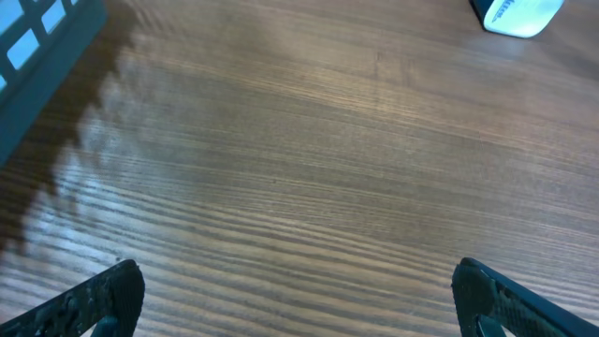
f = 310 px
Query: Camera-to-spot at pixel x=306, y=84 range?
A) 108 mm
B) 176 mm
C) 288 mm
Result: C) 288 mm
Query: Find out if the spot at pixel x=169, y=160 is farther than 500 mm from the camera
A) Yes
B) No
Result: B) No
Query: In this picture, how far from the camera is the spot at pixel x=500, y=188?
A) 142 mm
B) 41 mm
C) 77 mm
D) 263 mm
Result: D) 263 mm
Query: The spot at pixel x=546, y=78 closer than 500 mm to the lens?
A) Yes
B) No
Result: A) Yes
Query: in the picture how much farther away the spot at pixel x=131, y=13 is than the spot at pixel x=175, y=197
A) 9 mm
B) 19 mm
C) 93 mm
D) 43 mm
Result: C) 93 mm
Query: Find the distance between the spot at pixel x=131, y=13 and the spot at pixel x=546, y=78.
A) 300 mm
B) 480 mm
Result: B) 480 mm
